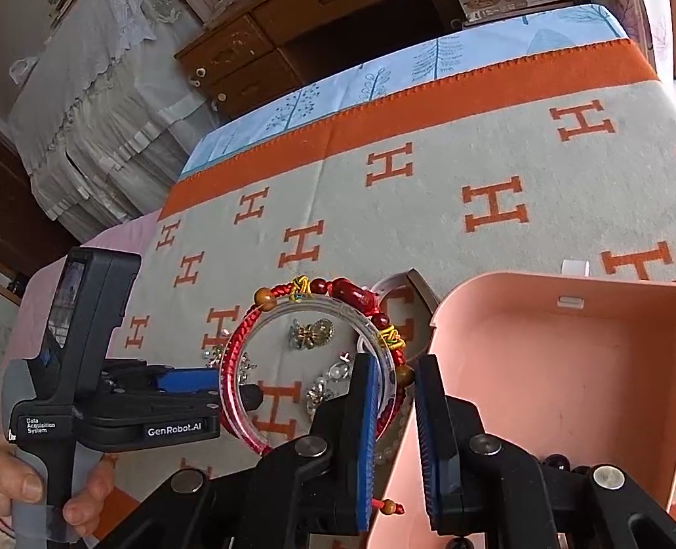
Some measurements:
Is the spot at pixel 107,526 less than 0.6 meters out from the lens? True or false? true
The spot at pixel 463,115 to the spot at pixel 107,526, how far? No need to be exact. approx. 0.58 meters
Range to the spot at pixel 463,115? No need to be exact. approx. 0.34 meters
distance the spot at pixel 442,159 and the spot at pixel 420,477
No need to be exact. approx. 0.25 meters
